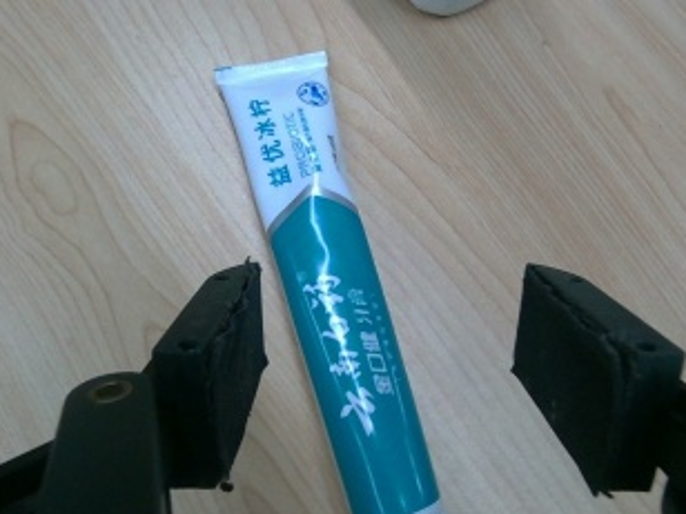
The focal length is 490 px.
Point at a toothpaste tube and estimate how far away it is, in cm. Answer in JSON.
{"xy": [279, 94], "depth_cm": 18.9}
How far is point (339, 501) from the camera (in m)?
0.170
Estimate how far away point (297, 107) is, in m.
0.187
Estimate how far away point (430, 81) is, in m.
0.213
